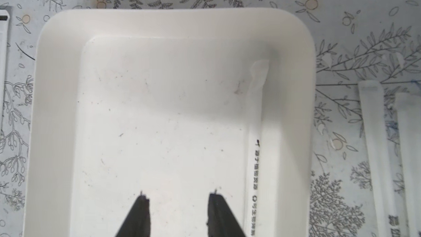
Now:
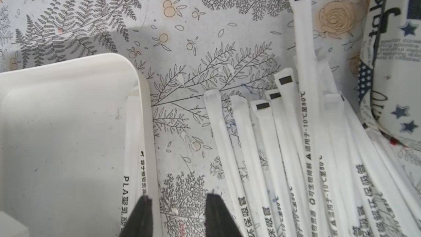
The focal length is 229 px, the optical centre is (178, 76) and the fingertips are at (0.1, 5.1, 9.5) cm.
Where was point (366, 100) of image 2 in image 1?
out of view
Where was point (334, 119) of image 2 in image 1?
out of view
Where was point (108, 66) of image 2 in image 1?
[239, 27]
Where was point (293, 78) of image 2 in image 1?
out of view
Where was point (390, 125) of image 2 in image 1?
out of view
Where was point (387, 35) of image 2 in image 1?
out of view
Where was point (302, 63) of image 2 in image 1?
out of view
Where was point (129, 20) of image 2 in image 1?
out of view
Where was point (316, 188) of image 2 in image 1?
out of view
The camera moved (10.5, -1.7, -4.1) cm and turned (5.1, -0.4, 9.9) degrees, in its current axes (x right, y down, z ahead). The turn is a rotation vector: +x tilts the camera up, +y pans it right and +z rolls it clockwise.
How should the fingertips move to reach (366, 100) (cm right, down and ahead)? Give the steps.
In image 1: out of view, so can't triangulate
Depth by eye ≈ 15.7 cm
Right of the camera = (x − centre x) × depth / focal length = (366 − 178) × 15.7 / 229 = 12.9 cm
Down from the camera = (y − centre y) × depth / focal length = (100 − 76) × 15.7 / 229 = 1.6 cm
From the fingertips = (right, down, depth) − fingertips = (12.9, 1.6, 15.7) − (0.1, 5.1, 9.5) = (12.8, -3.5, 6.2) cm
Between the fingers? no
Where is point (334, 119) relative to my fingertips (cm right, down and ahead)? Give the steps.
In image 1: out of view, so can't triangulate
Depth by eye ≈ 16.4 cm
Right of the camera ≈ 11.2 cm
Down from the camera ≈ 2.9 cm
From the fingertips = (right, down, depth) − fingertips = (11.2, 2.9, 16.4) − (0.1, 5.1, 9.5) = (11.1, -2.2, 6.9) cm
Between the fingers? no
